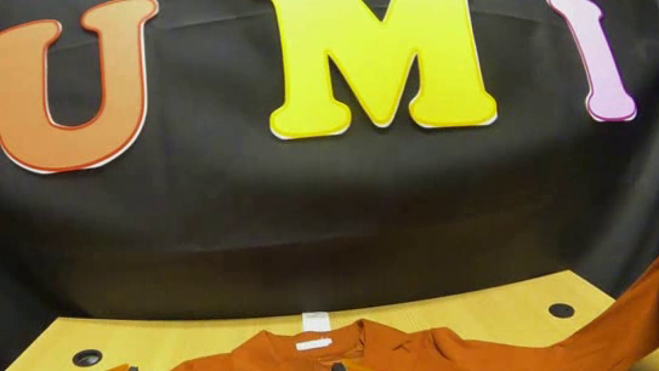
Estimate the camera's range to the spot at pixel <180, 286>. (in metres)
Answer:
It's roughly 0.604 metres from the lens.
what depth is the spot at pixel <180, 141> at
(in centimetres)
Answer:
Roughly 52.2 centimetres.
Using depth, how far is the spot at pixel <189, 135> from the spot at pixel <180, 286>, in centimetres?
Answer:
29.8 centimetres or so.
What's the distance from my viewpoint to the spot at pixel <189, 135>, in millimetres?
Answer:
About 523 millimetres.
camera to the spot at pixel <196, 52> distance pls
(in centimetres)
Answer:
Maybe 50.8 centimetres.
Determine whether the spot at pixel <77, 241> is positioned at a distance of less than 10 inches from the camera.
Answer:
no
